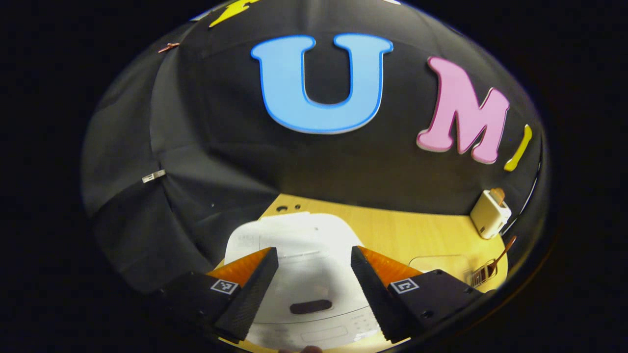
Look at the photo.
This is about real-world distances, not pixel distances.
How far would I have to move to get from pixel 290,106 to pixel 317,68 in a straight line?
I'd say 128 millimeters.
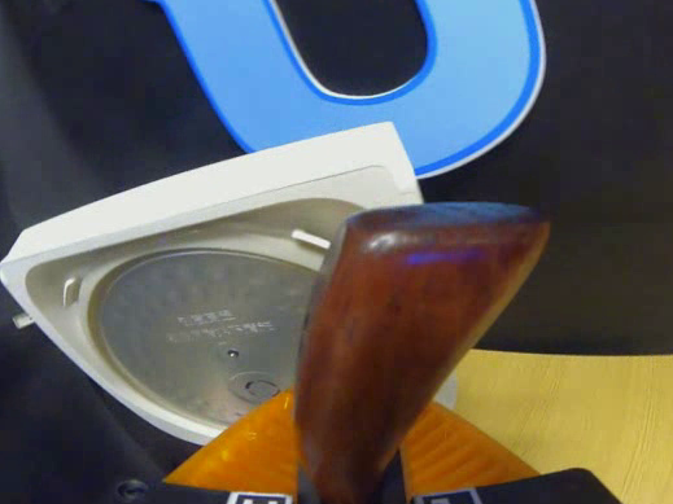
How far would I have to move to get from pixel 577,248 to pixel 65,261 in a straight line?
I'd say 385 millimeters.
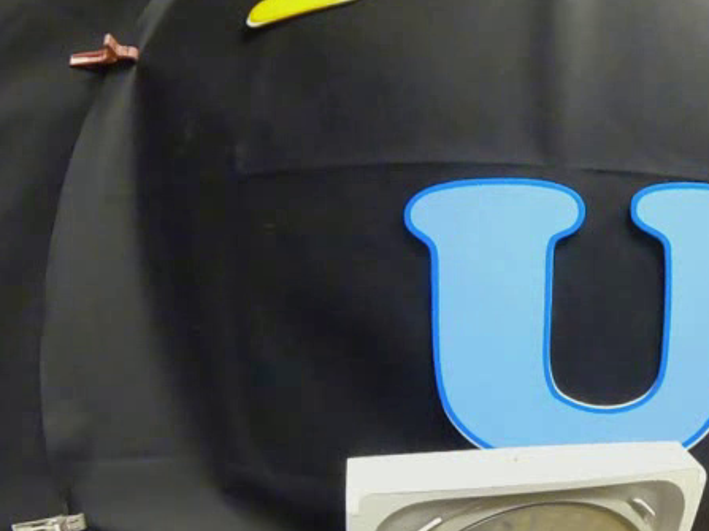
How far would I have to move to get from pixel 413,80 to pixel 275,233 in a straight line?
I'd say 240 millimeters.
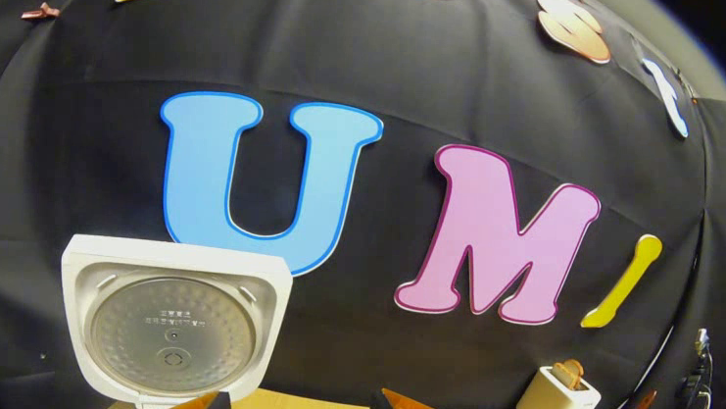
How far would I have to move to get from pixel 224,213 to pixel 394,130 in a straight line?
I'd say 293 millimeters.
